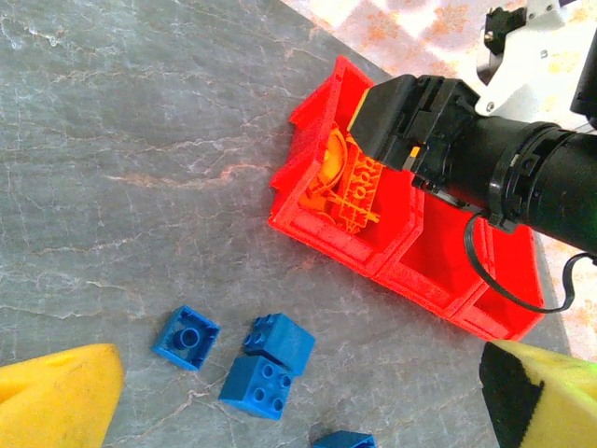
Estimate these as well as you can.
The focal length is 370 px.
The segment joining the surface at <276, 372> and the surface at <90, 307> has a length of 5 inches.
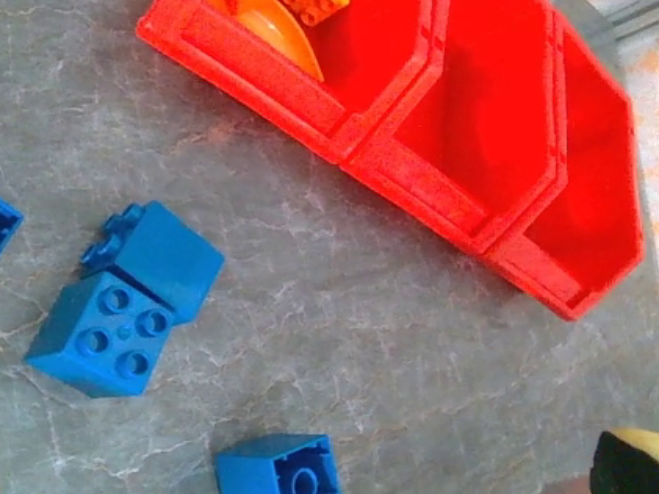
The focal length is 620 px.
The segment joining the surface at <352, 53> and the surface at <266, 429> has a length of 8 inches.
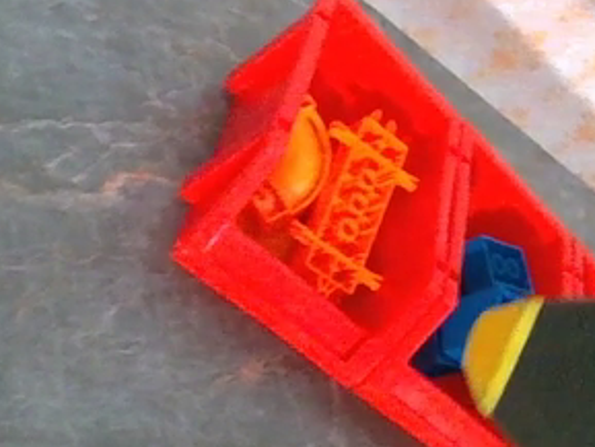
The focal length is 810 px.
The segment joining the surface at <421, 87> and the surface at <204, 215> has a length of 7 inches.
